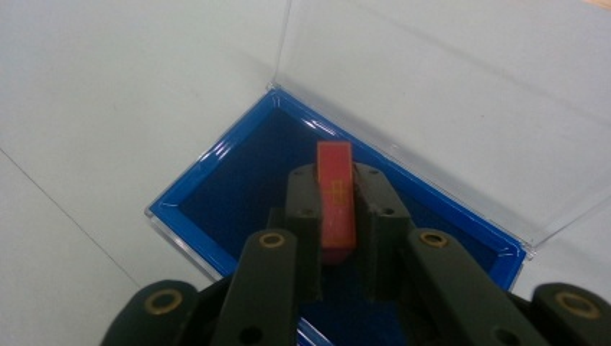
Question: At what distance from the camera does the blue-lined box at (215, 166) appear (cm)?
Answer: 14.0 cm

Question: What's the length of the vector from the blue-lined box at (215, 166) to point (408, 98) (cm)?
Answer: 11.0 cm

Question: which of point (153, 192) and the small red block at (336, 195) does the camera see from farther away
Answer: point (153, 192)

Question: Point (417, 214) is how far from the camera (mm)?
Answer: 132 mm

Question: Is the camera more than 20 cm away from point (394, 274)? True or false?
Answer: false

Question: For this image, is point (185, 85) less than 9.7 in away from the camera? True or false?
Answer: true

